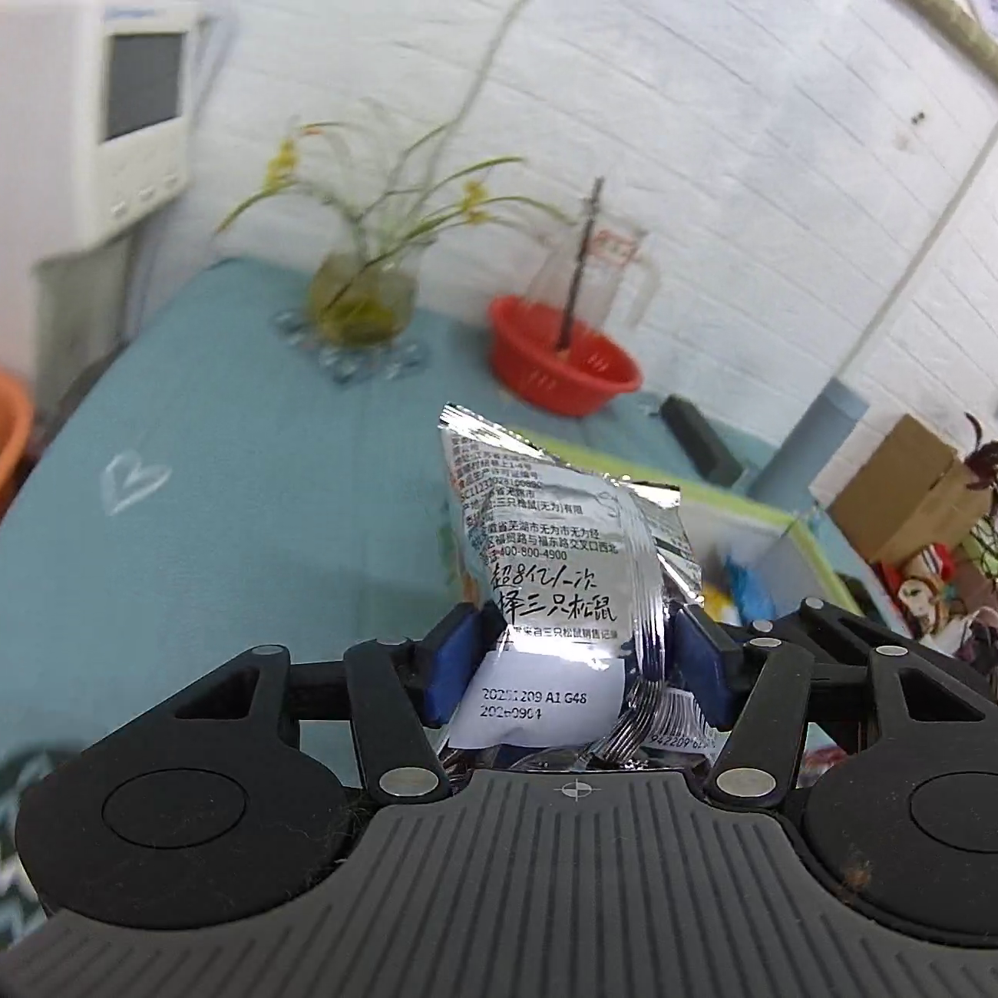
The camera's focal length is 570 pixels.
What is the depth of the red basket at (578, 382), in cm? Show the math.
True size ≈ 14.1 cm
Edge pixels: (494, 331), (618, 394)
Size in pixels = √((618 − 494)² + (394 − 331)²) = 139 px
Depth = focal length × true size / size in pixels = 570 × 14.1 / 139 = 57.8 cm
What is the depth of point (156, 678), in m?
0.202
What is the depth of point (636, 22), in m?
0.479
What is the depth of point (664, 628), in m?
0.134
